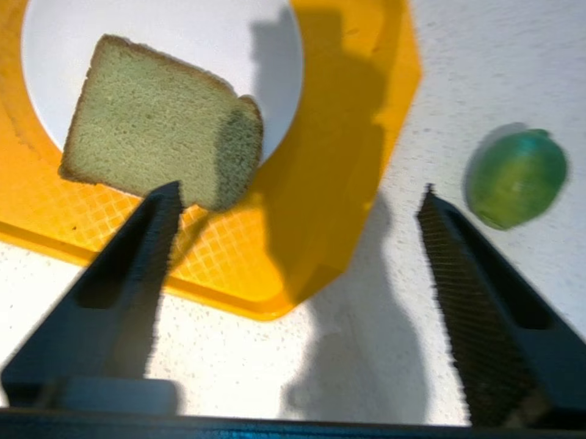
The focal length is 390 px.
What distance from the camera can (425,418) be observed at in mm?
399

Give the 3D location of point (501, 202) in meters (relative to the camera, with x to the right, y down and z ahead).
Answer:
(0.165, -0.013, 0.323)

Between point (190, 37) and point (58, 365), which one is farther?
point (190, 37)

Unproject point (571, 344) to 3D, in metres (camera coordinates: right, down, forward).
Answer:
(0.053, 0.024, 0.078)

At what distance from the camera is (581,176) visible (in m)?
0.387

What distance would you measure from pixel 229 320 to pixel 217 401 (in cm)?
8.0

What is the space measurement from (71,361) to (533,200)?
13.41 inches

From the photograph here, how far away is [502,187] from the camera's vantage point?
1.053ft

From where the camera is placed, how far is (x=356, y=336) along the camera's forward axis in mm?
369

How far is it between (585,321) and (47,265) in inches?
20.28

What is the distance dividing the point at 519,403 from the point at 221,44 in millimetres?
285

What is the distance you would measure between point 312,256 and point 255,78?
149mm

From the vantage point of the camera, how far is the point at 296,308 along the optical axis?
0.353m

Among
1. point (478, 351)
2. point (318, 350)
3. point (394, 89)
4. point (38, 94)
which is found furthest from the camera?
point (318, 350)

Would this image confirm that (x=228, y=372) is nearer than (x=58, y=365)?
No

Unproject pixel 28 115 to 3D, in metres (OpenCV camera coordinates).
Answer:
(-0.200, -0.079, 0.280)

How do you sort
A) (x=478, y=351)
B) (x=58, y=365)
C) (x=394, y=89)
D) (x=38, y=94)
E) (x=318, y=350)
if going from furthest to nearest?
(x=318, y=350), (x=394, y=89), (x=38, y=94), (x=478, y=351), (x=58, y=365)

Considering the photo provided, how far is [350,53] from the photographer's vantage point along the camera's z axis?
324 mm

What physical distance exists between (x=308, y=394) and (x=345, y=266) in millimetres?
140

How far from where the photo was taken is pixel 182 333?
33.6 centimetres

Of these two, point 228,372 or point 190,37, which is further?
point 228,372

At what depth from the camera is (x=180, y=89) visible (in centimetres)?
27.3

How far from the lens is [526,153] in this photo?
314 mm
